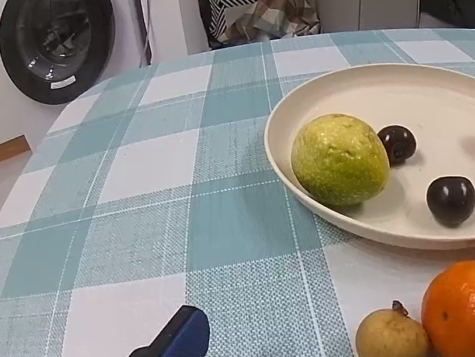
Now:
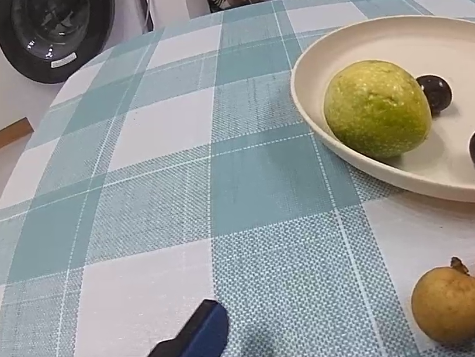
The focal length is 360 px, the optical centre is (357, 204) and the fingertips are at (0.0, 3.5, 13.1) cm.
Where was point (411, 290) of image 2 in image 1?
[356, 329]
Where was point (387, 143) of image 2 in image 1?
[345, 193]
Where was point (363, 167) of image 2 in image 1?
[322, 215]
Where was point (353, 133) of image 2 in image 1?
[315, 183]
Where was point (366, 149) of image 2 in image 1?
[326, 198]
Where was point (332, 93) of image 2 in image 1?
[297, 145]
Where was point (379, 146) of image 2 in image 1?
[338, 196]
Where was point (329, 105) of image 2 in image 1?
[295, 156]
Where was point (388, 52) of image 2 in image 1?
[360, 102]
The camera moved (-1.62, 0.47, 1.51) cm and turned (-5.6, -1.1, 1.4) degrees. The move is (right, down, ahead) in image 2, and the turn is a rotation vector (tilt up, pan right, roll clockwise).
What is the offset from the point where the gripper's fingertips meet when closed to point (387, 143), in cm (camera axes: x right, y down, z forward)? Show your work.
In image 1: (345, 193)
Lens distortion: small
Corrected for the turn = (345, 193) rotated by (5.6, 1.1, -1.4) degrees = (351, 158)
Parallax in x = 351 − 387 = -36 px
Pixels from centre = 351 − 357 = -6 px
Depth = (focal length × move right − pixels from centre × move ahead) ÷ parallax = (360 × (-1.62) − (-6) × 1.51) ÷ (-36) = (-583.2 − (-9.06)) ÷ (-36) = -574.14 ÷ (-36) = 15.9 cm
Right of the camera = (x − centre x) × depth ÷ focal length = (387 − 357) × 15.9 ÷ 360 = 1.3 cm
Down from the camera = (y − centre y) × depth ÷ focal length = (143 − 204) × 15.9 ÷ 360 = -2.7 cm
Offset = (right, down, depth) − fingertips = (1.3, -2.7, 15.9) − (0.0, 3.5, 13.1) = (1.3, -6.2, 2.8) cm
Between the fingers? no
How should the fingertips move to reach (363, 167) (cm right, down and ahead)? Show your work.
In image 1: (322, 215)
Lens distortion: small
Corrected for the turn = (322, 215) rotated by (5.6, 1.1, -1.4) degrees = (329, 181)
Parallax in x = 329 − 363 = -34 px
Pixels from centre = 329 − 357 = -28 px
Depth = (focal length × move right − pixels from centre × move ahead) ÷ parallax = (360 × (-1.62) − (-28) × 1.51) ÷ (-34) = (-583.2 − (-42.28)) ÷ (-34) = -540.92 ÷ (-34) = 15.9 cm
Right of the camera = (x − centre x) × depth ÷ focal length = (363 − 357) × 15.9 ÷ 360 = 0.3 cm
Down from the camera = (y − centre y) × depth ÷ focal length = (167 − 204) × 15.9 ÷ 360 = -1.6 cm
Offset = (right, down, depth) − fingertips = (0.3, -1.6, 15.9) − (0.0, 3.5, 13.1) = (0.3, -5.1, 2.8) cm
Between the fingers? no
